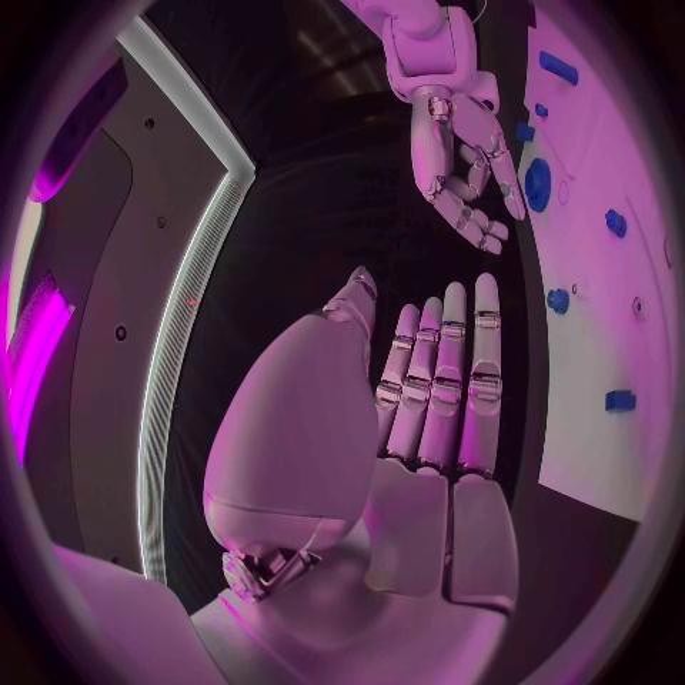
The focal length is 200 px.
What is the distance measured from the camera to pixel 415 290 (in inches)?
23.37

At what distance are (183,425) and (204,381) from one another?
0.948 ft

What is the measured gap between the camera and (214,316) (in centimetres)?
94.8

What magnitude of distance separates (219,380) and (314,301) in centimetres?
56.4

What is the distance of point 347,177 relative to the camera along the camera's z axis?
869mm

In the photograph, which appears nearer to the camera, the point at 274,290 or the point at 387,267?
the point at 387,267

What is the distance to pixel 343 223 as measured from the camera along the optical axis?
0.784 metres

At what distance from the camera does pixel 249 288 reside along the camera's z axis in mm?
889

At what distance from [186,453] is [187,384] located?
0.317 metres

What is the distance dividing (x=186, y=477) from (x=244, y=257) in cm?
104.4

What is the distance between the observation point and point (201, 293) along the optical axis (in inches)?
41.34

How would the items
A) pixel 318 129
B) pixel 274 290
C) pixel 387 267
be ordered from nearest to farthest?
pixel 387 267 → pixel 274 290 → pixel 318 129

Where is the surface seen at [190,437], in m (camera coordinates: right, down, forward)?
(-0.826, 0.405, 0.793)

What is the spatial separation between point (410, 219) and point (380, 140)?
59.1 centimetres

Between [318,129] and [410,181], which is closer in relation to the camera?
[410,181]

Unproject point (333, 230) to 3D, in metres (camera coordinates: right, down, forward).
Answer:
(-0.052, -0.392, 0.793)

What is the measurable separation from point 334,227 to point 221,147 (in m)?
1.246

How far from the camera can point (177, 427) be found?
854 millimetres

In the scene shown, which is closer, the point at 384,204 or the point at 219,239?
the point at 384,204

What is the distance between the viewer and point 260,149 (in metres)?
1.210

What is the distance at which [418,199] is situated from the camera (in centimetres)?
68.2

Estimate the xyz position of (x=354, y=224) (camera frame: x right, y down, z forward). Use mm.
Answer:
(40, -396, 758)

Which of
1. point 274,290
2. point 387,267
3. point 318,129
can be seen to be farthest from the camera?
point 318,129
